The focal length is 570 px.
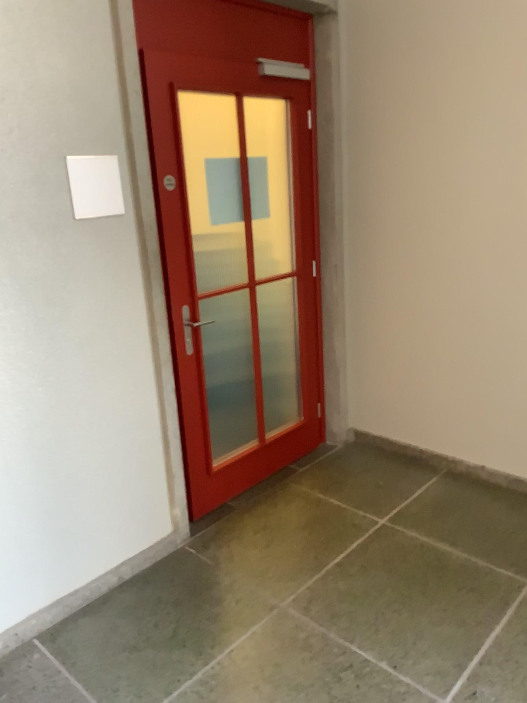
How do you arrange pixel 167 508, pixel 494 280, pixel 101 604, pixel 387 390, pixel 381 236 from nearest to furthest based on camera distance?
pixel 101 604
pixel 167 508
pixel 494 280
pixel 381 236
pixel 387 390

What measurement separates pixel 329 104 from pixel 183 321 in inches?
59.1

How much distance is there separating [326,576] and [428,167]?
2.01 metres

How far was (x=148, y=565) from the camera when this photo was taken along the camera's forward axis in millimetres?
2498

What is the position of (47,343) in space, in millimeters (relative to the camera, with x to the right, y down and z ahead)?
(-780, -2, 2074)

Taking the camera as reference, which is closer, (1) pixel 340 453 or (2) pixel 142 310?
(2) pixel 142 310

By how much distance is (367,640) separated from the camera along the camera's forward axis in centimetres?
203

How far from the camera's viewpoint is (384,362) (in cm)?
337

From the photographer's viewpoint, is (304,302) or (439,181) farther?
(304,302)

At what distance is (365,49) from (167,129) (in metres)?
1.29

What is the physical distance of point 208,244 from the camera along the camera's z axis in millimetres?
2689

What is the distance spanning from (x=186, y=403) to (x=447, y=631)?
4.64ft

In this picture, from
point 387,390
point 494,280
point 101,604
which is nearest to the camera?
point 101,604

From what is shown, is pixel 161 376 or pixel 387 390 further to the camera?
pixel 387 390

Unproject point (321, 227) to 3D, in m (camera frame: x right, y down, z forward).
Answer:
(0.34, -0.67, 3.31)

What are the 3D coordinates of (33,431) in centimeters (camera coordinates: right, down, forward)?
(-83, 32, 209)

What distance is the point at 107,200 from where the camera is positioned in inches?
85.5

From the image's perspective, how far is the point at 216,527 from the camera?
9.05 feet

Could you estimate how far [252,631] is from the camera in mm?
2098

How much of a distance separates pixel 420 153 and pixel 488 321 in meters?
0.91

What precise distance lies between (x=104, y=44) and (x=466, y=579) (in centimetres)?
247

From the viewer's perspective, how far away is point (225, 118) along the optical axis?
106 inches

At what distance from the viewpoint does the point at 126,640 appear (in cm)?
210
